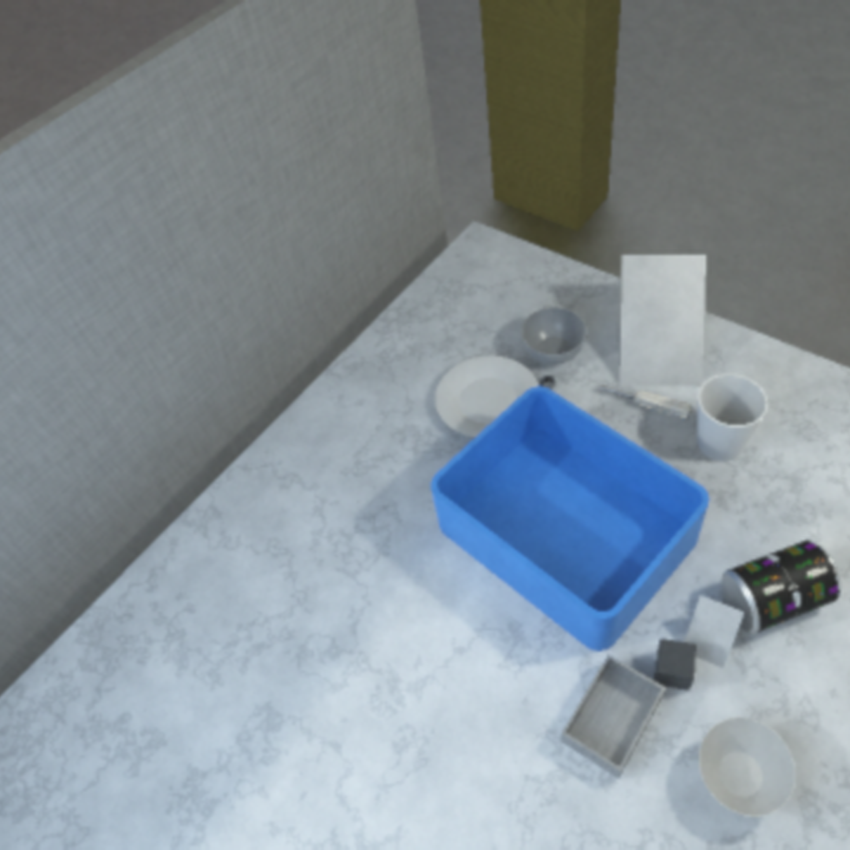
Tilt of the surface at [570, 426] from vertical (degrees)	1°
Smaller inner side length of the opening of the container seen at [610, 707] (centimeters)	6 cm
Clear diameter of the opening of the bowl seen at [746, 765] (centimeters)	9 cm
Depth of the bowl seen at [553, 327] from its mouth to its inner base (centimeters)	4 cm
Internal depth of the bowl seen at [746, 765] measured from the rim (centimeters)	3 cm
